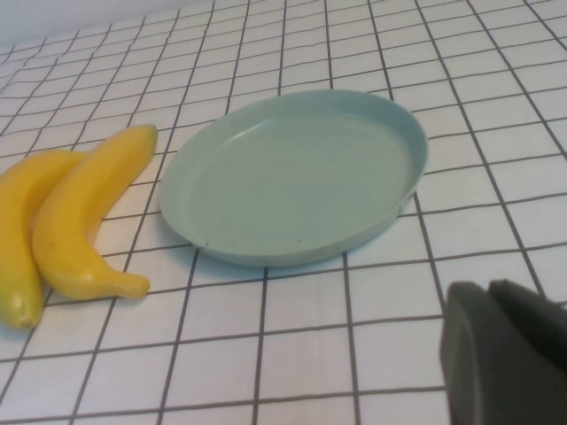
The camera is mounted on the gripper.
the spot at pixel (284, 377) or the blue-green plate at (292, 177) farther away:
the blue-green plate at (292, 177)
the spot at pixel (321, 313) or the spot at pixel (120, 126) farther away:
the spot at pixel (120, 126)
the spot at pixel (398, 43) or the spot at pixel (229, 320) farther away:
the spot at pixel (398, 43)
the spot at pixel (482, 359) or the spot at pixel (437, 293) farther away:
the spot at pixel (437, 293)
